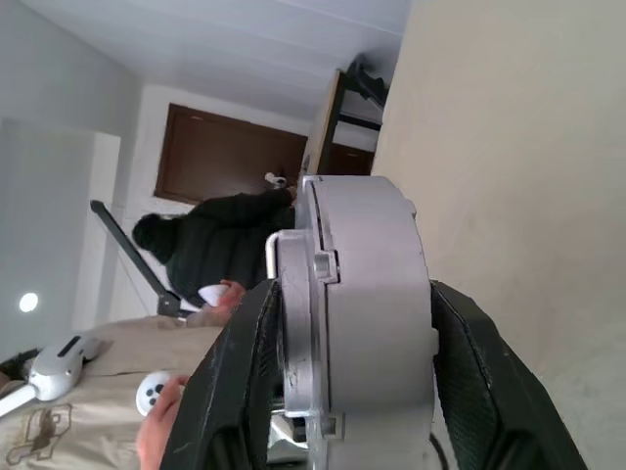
In this image, the depth of the point at (200, 392) is roughly 3 inches.
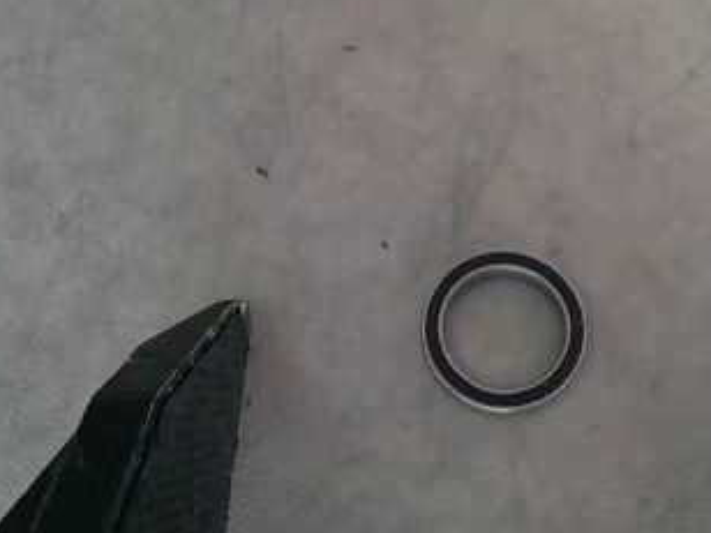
In this image, the depth of the point at (622, 197) is roughly 4 inches.
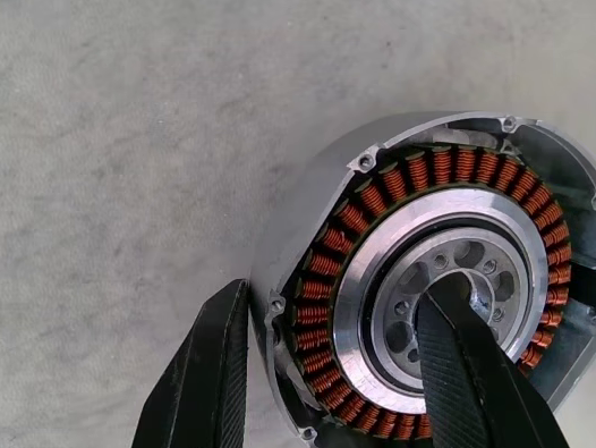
In this image, the depth of the motor housing at (379, 243) is roughly 4 inches.
